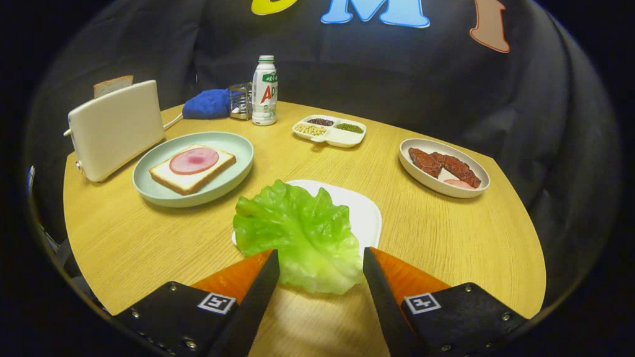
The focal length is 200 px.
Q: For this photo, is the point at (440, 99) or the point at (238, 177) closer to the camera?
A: the point at (238, 177)
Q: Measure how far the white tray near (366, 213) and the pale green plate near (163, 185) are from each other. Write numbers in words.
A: twenty-nine centimetres
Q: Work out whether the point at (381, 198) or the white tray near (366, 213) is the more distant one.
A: the point at (381, 198)
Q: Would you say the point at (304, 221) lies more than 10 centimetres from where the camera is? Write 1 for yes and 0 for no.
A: 1
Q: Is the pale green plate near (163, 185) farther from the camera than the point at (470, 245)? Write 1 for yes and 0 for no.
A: 1
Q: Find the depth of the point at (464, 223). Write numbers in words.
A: twenty-three centimetres
